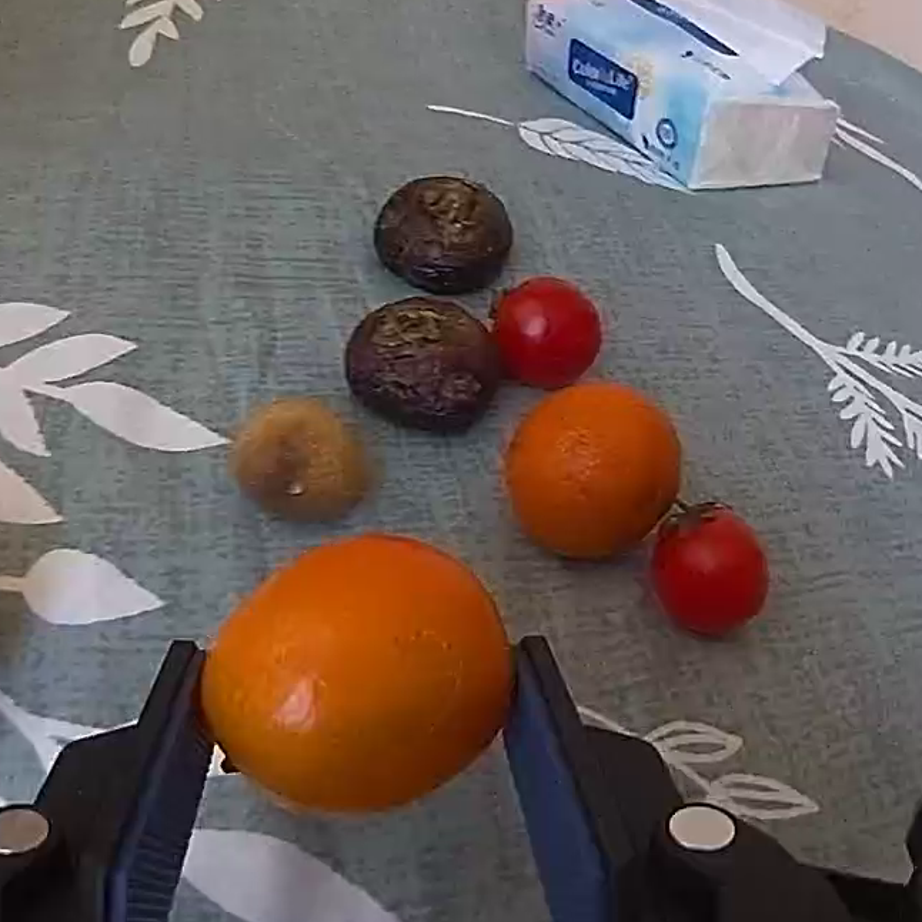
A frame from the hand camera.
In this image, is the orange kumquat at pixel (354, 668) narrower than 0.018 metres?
No.
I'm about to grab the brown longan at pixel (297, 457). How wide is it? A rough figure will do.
Around 3 centimetres.
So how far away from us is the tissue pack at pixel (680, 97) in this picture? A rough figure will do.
Around 31 centimetres.
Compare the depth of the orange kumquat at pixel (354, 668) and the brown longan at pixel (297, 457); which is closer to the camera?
The orange kumquat.
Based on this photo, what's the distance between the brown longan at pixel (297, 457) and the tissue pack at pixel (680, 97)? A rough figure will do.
Around 23 centimetres.
